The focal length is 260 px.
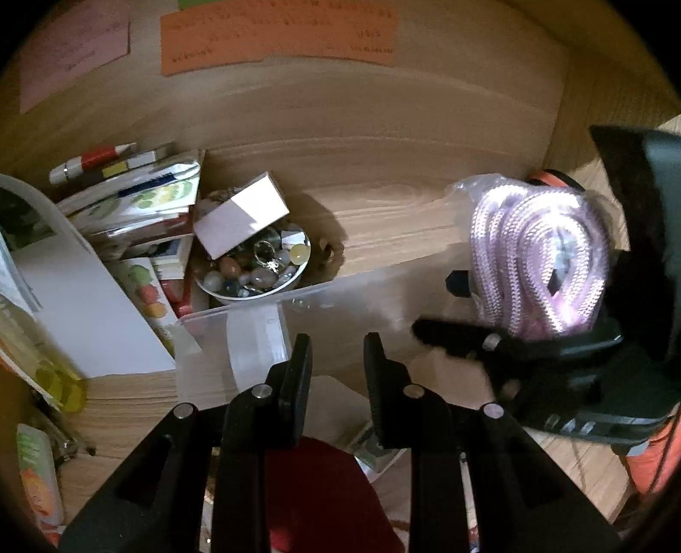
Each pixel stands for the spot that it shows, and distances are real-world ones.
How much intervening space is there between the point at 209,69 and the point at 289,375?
22.9cm

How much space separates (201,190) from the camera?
217 mm

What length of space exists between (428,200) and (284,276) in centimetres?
22.0

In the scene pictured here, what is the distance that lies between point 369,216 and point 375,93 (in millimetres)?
146

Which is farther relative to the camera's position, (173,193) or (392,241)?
(392,241)

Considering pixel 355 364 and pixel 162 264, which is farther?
pixel 355 364

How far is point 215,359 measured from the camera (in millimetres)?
118

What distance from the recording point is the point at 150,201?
125mm

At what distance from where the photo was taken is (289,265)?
0.703 feet

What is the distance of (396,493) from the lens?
0.447ft

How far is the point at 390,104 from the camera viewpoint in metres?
0.217

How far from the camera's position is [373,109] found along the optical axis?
0.217 m

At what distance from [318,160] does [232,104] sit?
0.332 ft

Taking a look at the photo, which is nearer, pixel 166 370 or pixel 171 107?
pixel 171 107

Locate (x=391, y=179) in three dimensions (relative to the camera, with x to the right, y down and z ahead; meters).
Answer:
(0.058, -0.111, 0.283)

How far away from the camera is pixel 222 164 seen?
210 mm

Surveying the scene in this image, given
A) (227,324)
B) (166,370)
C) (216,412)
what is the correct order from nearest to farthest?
1. (216,412)
2. (227,324)
3. (166,370)

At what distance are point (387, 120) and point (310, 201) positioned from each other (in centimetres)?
11.8

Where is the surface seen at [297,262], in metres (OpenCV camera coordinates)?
(-0.035, -0.012, 0.216)

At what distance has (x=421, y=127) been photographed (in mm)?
244

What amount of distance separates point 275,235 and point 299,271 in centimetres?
4.0

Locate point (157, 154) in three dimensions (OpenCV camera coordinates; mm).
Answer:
(-136, -90, 146)

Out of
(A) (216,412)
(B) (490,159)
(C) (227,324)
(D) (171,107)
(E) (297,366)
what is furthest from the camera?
(B) (490,159)
